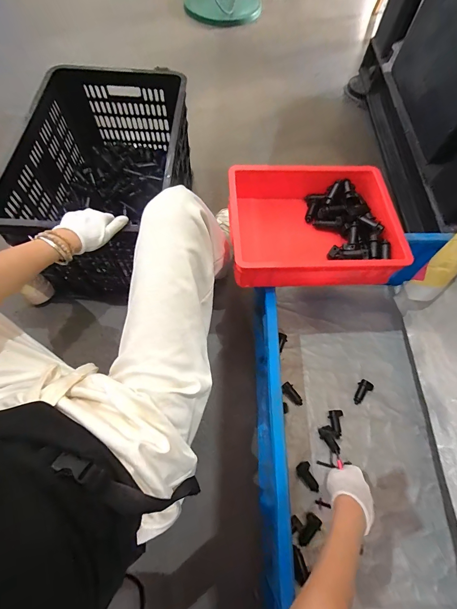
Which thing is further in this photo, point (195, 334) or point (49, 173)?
point (49, 173)

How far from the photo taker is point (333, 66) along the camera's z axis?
1.372 metres

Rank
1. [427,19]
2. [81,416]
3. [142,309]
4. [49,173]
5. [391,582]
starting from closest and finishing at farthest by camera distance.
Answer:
1. [81,416]
2. [142,309]
3. [391,582]
4. [49,173]
5. [427,19]

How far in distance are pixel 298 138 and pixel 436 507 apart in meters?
1.291

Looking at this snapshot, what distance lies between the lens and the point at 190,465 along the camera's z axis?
0.444 m

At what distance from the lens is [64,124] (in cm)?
86.0

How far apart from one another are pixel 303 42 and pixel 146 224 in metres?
1.531

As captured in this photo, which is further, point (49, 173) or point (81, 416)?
point (49, 173)

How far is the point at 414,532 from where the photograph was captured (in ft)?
2.114

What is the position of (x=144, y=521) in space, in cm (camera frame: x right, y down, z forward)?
(-10.5, 27.2, 37.6)

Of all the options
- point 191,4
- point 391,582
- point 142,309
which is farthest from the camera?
point 191,4

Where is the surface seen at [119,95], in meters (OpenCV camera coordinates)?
(-0.306, -0.587, 0.840)

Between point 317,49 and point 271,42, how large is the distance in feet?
0.727

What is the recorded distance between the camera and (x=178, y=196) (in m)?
0.452

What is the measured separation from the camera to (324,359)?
0.771 meters

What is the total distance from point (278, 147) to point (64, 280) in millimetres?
970

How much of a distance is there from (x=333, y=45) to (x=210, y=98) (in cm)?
72.4

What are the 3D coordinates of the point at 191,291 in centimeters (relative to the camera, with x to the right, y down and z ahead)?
(-5.5, -2.0, 45.4)

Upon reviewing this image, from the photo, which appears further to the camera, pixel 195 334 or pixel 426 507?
pixel 426 507

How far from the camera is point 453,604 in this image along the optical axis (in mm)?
576

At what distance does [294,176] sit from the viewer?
66.9 cm

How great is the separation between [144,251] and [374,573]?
2.491 ft

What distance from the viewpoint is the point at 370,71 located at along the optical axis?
1229 mm
